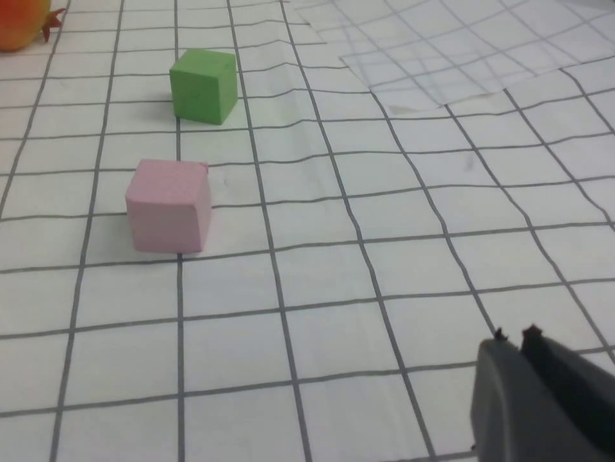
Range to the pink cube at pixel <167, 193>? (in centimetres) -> 28.5 centimetres
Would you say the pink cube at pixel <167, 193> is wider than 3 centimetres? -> Yes
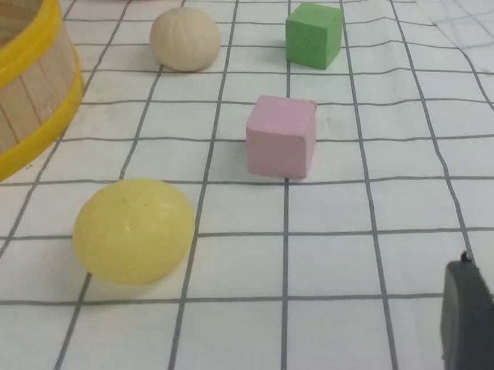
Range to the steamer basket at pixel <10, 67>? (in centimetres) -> 28.5 centimetres
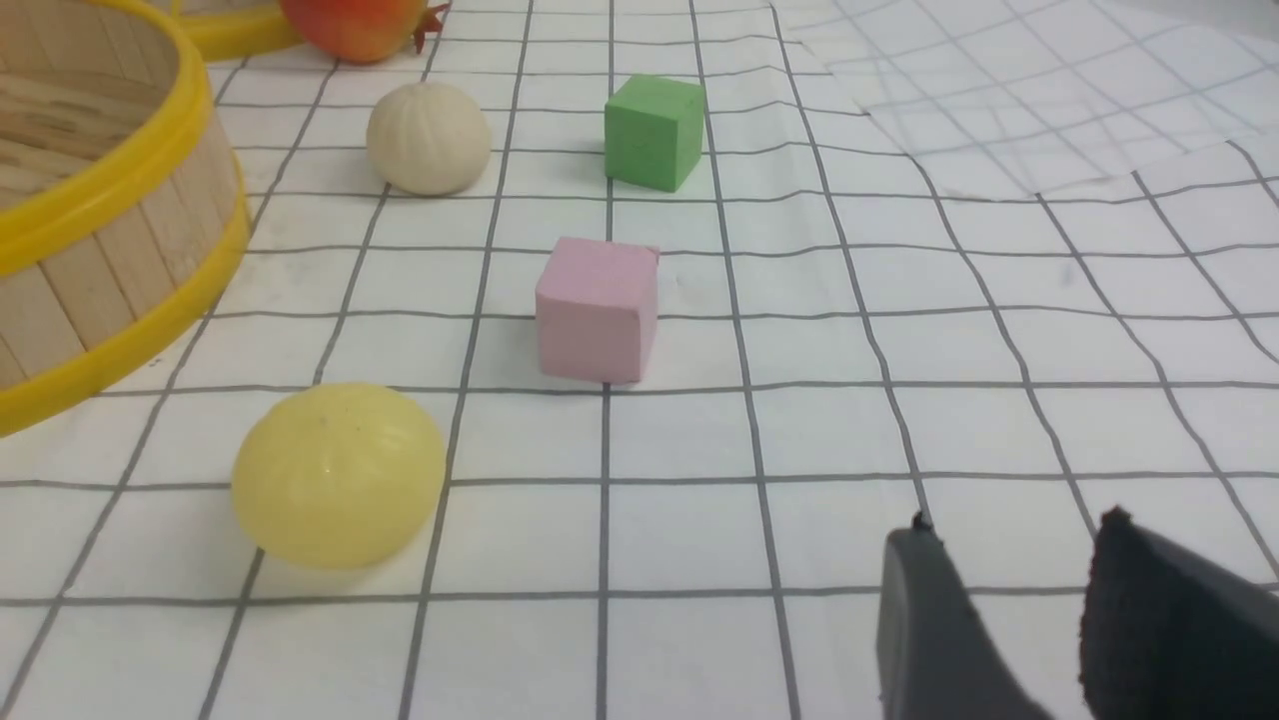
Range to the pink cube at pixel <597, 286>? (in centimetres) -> 29.4 centimetres
